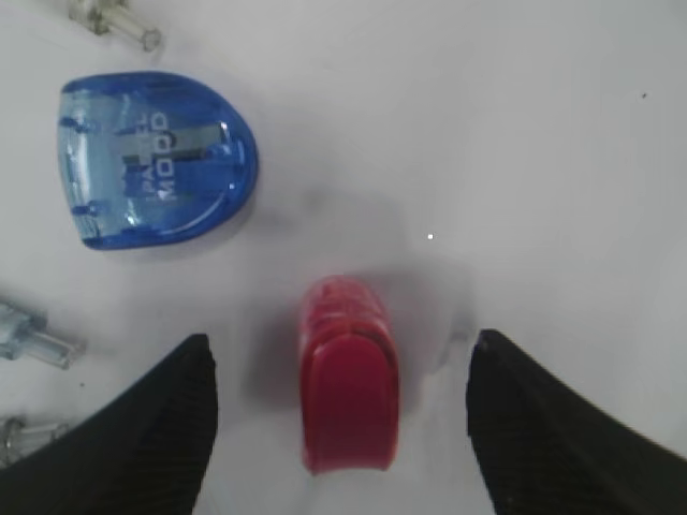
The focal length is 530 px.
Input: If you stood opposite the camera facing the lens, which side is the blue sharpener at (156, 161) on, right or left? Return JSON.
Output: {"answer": "right"}
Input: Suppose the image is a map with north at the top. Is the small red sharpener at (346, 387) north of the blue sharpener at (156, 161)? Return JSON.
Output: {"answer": "no"}
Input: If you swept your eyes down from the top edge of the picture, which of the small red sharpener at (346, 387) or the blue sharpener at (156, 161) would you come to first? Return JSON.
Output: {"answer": "the blue sharpener"}
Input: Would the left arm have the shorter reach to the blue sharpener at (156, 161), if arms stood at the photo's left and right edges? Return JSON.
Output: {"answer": "yes"}
